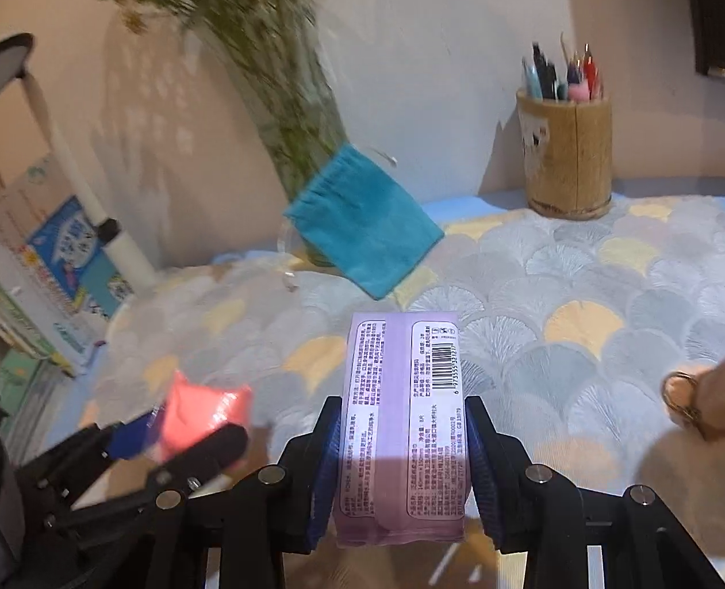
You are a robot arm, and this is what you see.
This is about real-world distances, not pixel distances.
The spot at pixel <628, 268> lies at a distance from the spot at pixel <311, 412> of about 259 mm.
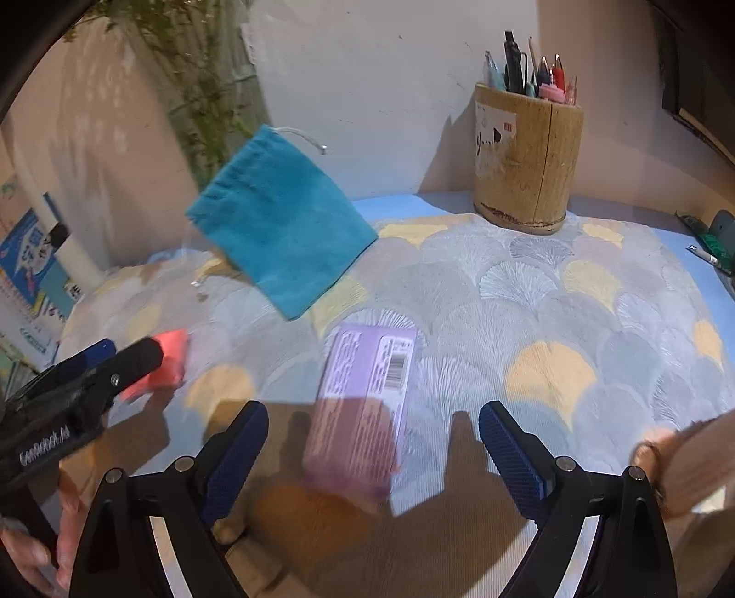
The spot at pixel <390, 433> lies at a distance from the spot at pixel <590, 385> of about 113 mm.
